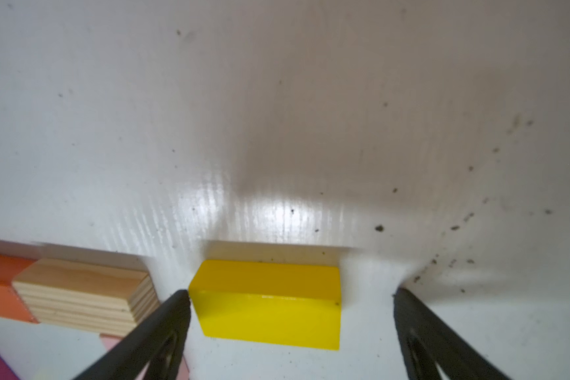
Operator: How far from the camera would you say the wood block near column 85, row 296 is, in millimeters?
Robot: 101
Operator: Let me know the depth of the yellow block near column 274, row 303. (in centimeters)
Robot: 8.4
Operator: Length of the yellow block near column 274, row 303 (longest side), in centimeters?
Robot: 5.9
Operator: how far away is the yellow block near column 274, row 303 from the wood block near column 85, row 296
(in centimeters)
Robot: 8.9
